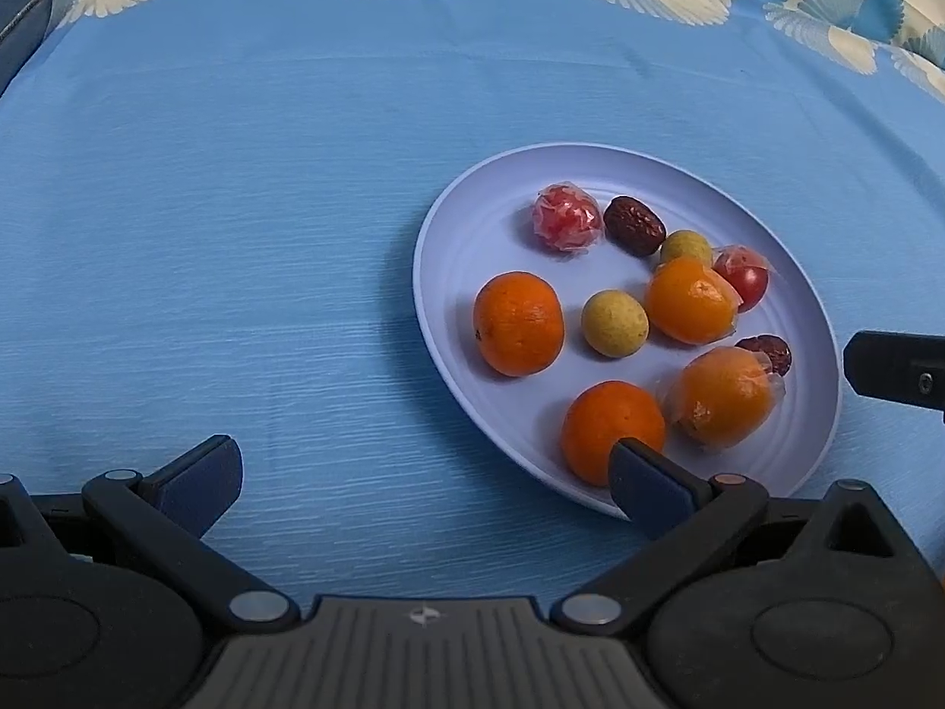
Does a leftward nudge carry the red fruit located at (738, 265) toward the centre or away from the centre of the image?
toward the centre
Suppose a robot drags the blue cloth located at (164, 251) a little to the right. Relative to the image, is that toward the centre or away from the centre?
toward the centre
